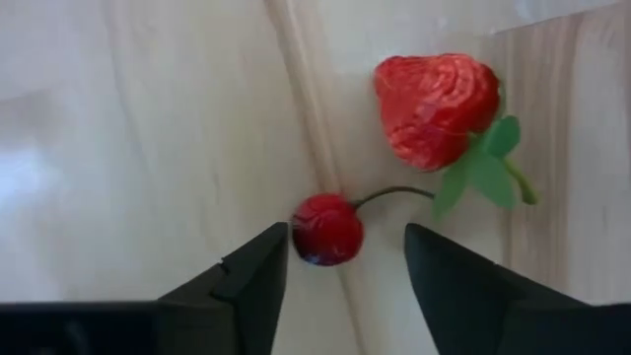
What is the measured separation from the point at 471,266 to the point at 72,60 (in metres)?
0.135

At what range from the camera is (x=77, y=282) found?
0.393 feet

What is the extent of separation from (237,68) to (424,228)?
79mm

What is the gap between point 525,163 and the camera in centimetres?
10.3

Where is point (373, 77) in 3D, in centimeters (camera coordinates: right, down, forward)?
(1.7, -3.3, 10.1)

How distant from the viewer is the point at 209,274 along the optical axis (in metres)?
0.068

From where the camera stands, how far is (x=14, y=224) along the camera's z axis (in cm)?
11.7

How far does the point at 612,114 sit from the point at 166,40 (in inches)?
5.66

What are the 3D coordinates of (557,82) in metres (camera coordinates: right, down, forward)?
(0.075, -0.031, 0.099)

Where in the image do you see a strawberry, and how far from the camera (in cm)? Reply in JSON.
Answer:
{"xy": [436, 106], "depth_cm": 7.5}

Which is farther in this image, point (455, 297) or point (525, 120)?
point (525, 120)

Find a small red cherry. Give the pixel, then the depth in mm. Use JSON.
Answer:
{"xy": [327, 229], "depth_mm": 92}

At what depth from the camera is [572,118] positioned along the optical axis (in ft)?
0.329

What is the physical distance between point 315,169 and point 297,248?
0.027 metres

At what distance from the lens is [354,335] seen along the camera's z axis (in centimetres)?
11.8

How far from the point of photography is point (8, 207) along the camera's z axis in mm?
116

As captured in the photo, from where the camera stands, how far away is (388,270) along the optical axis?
0.369 feet

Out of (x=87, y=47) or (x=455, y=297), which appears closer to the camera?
(x=455, y=297)
